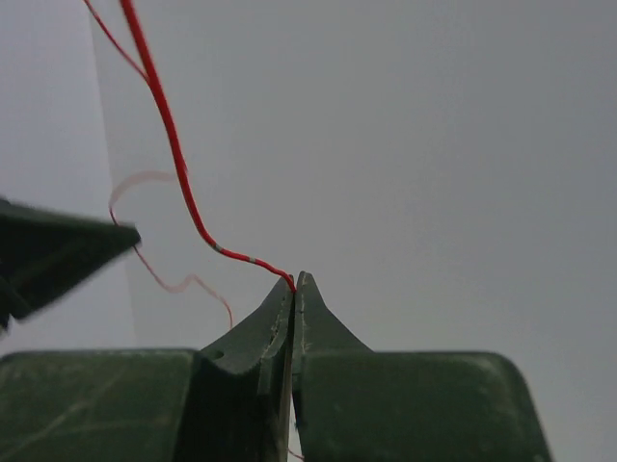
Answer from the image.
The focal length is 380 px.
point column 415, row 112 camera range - 411 mm.
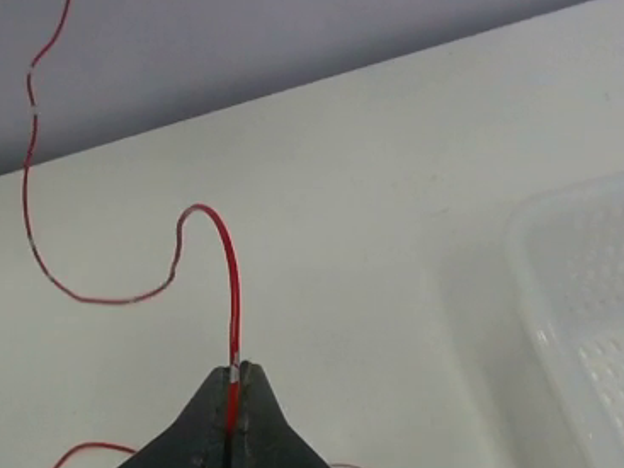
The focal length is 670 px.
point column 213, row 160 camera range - 569 mm.
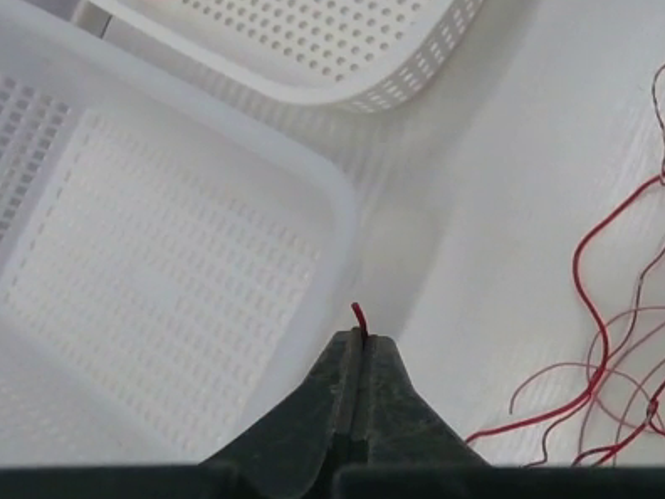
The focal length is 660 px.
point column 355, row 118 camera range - 443 mm.
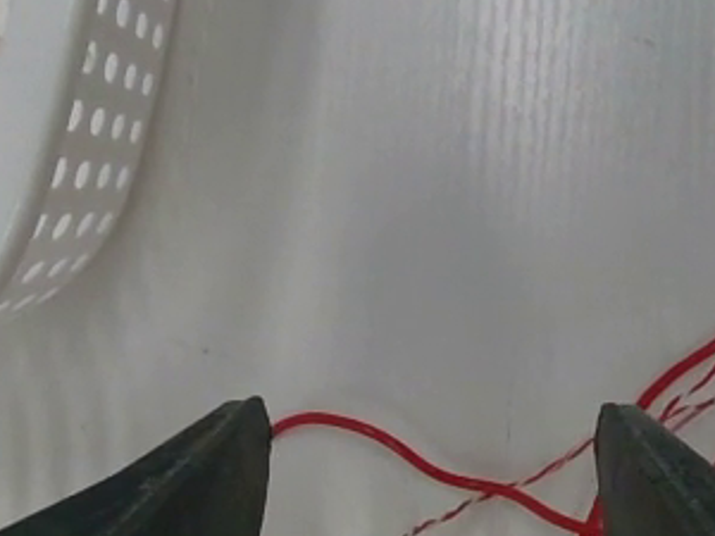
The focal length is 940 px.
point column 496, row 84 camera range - 221 mm.
